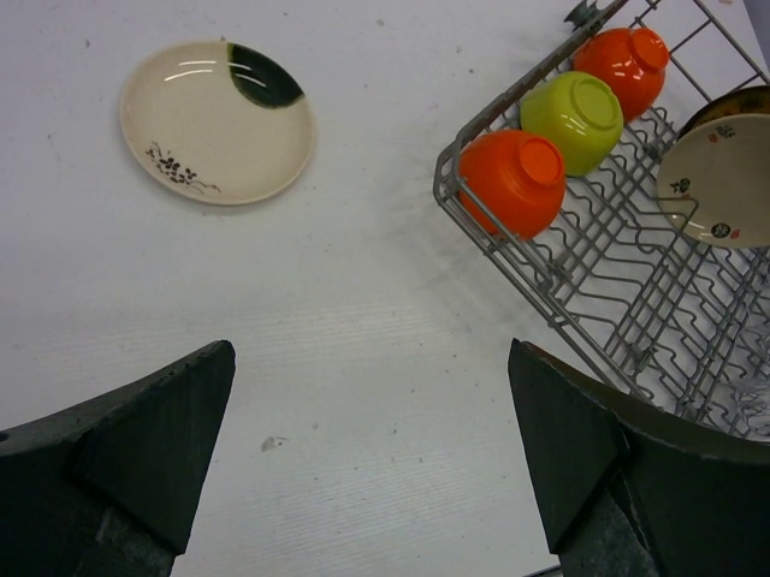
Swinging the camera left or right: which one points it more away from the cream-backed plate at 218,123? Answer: right
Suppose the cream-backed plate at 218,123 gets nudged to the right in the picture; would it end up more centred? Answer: yes
